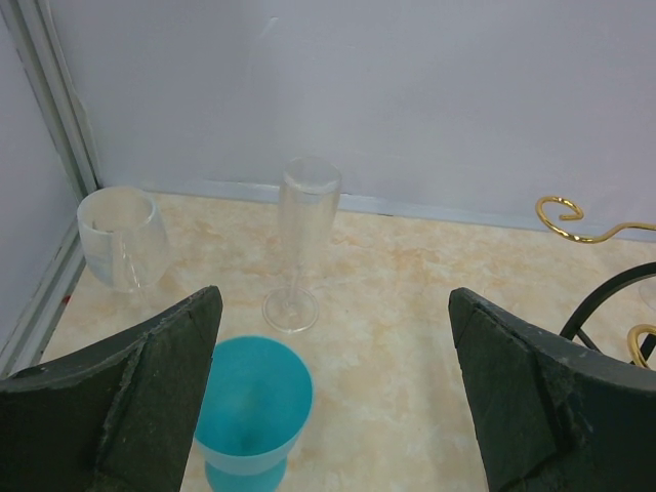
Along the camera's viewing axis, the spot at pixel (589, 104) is 22 inches out.
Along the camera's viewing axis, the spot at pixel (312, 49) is 19 inches out.
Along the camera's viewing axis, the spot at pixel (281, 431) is 12 inches out.
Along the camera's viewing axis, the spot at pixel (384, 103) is 21 inches out.
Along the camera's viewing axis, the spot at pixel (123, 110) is 21 inches out.
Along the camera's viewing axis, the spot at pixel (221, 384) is 12 inches out.
